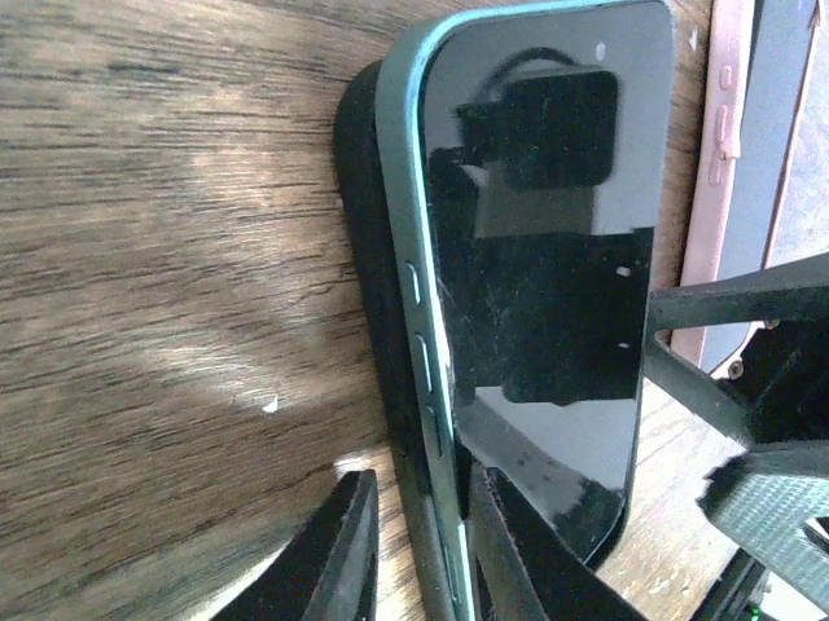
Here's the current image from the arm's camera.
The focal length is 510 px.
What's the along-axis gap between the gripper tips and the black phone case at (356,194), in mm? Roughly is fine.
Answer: 10 mm
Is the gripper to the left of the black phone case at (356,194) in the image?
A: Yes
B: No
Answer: B
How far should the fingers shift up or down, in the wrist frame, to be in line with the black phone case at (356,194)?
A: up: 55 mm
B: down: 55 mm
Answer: A
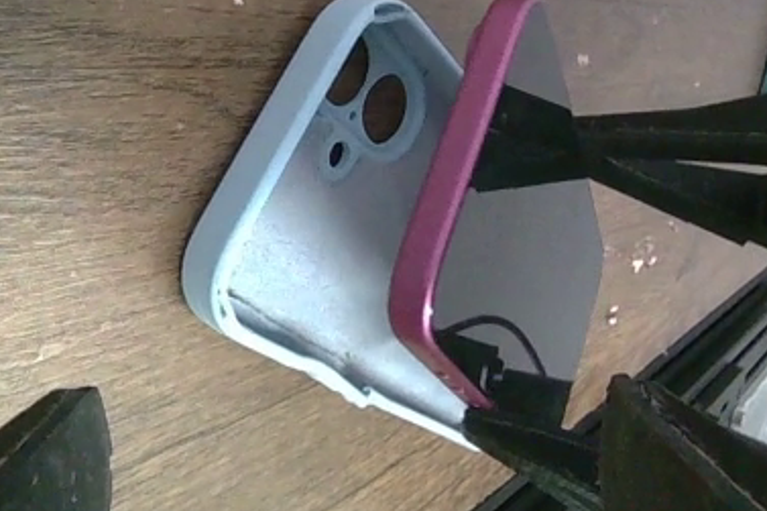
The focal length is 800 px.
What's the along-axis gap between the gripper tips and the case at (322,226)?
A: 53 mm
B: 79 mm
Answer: B
